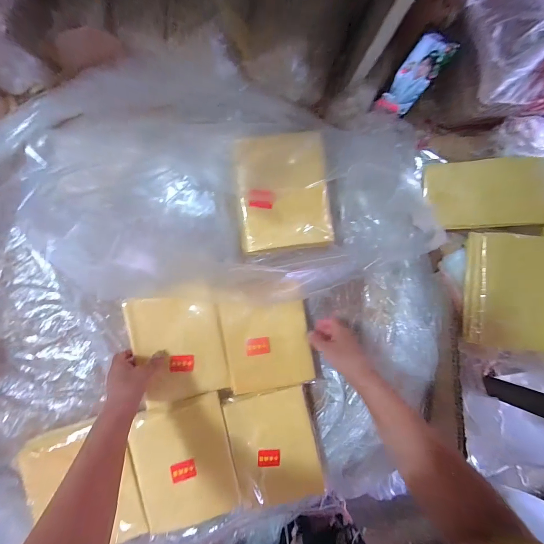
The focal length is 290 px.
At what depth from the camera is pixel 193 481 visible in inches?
20.59

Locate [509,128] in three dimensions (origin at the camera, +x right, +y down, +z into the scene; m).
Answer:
(0.423, -0.256, 0.511)

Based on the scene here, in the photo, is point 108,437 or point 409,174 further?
point 409,174

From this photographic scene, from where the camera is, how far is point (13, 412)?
19.11 inches

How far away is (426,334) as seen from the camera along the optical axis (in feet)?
1.68

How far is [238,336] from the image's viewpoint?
530 mm

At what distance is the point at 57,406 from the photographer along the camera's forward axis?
50.4 cm

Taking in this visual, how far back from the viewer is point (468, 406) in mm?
486

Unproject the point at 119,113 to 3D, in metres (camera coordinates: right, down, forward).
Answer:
(-0.279, -0.290, 0.526)

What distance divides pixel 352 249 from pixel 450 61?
0.36m

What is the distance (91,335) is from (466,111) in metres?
0.79

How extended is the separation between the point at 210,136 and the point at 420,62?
0.38m

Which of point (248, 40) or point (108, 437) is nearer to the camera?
point (108, 437)

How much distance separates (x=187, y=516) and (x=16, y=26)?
2.821ft

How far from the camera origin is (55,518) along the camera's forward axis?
28.1 centimetres

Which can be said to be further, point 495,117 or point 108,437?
point 495,117

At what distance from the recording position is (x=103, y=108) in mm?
517

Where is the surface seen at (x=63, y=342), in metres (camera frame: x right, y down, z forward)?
(-0.377, 0.128, 0.519)

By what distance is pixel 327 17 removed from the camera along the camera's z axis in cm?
45.2

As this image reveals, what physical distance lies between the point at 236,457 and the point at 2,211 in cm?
59.0

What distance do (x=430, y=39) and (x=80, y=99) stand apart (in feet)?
1.93
